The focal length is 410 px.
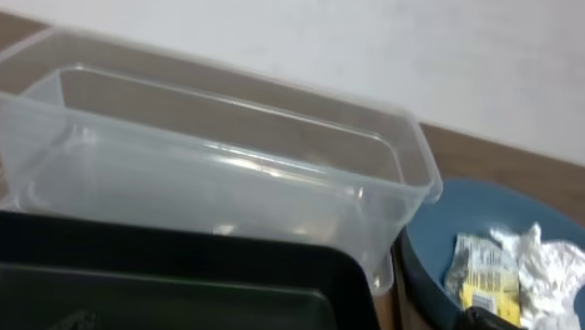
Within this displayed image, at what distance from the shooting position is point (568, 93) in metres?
0.574

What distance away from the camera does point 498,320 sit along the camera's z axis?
0.083 meters

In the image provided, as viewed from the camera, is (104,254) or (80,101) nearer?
(104,254)

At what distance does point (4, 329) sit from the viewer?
0.223 meters

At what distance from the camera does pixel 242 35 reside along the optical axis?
0.580 metres

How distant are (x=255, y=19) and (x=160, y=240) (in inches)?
15.39

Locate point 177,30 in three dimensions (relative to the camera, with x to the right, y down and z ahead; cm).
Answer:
(-16.6, -19.2, 58.5)

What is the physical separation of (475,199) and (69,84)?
395 millimetres

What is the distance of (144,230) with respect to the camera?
26.2 cm

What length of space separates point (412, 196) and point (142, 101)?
25.3 cm

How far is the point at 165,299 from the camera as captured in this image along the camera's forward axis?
0.873 feet

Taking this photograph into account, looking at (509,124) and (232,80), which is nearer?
(232,80)

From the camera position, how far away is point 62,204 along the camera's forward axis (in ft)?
0.978

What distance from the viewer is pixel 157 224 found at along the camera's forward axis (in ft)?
0.992

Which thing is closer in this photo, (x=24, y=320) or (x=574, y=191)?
(x=24, y=320)

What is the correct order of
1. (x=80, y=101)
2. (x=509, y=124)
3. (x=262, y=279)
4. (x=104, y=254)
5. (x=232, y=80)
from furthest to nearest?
(x=509, y=124), (x=232, y=80), (x=80, y=101), (x=262, y=279), (x=104, y=254)

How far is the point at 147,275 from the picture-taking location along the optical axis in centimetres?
27.7

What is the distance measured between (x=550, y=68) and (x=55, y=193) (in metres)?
0.603

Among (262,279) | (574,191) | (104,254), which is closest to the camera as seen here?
(104,254)

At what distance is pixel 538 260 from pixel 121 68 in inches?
15.70

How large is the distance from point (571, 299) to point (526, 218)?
0.089 meters

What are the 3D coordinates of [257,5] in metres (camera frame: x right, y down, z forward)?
(-0.048, -0.214, 0.557)

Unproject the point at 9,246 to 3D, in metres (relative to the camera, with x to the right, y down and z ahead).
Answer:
(-0.186, 0.053, 0.253)
